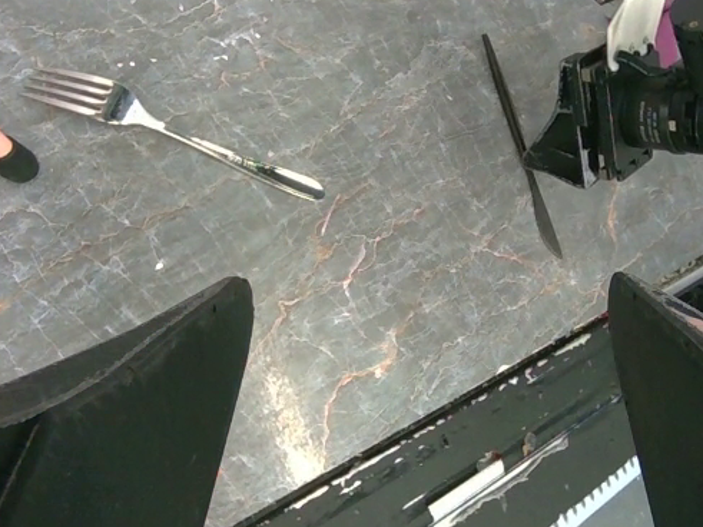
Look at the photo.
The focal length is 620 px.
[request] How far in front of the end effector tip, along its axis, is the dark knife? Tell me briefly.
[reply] 24.8 cm in the pointing direction.
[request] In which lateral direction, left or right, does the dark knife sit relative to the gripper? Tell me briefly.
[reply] Confirmed: right.
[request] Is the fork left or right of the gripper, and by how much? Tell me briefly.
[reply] It comes to 20.5 cm left.
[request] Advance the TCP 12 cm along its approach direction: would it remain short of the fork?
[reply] Yes
